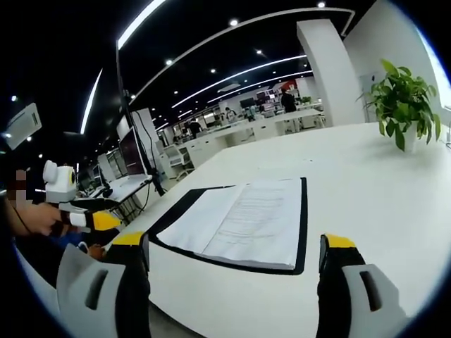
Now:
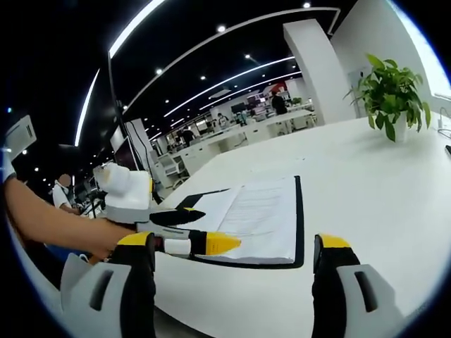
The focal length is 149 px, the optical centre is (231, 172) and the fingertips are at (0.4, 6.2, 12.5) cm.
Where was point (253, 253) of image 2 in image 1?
[254, 256]
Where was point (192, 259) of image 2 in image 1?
[191, 257]
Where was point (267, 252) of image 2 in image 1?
[268, 256]
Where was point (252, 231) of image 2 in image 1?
[254, 232]
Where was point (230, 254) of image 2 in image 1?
[230, 255]
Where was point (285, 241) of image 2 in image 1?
[286, 246]
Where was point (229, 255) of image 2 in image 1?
[230, 256]
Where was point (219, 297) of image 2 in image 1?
[217, 298]
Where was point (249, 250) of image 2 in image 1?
[250, 252]
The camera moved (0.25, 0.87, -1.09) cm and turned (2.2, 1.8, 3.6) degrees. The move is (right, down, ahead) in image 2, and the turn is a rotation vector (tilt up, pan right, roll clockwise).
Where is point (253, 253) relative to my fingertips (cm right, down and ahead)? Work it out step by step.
In image 1: (254, 256)
Lens distortion: too large to triangulate
Depth by eye: about 23.5 cm
Right of the camera: about 3.9 cm
Down from the camera: about 14.4 cm
Offset = (right, down, depth) - fingertips = (3.9, 14.4, 23.5) - (0.4, 6.2, 12.5) = (3.5, 8.2, 11.0) cm
Between the fingers? no
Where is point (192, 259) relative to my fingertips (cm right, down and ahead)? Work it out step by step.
In image 1: (191, 257)
Lens distortion: too large to triangulate
Depth by eye: about 28.8 cm
Right of the camera: about -8.9 cm
Down from the camera: about 19.6 cm
Offset = (right, down, depth) - fingertips = (-8.9, 19.6, 28.8) - (0.4, 6.2, 12.5) = (-9.3, 13.4, 16.3) cm
Between the fingers? no
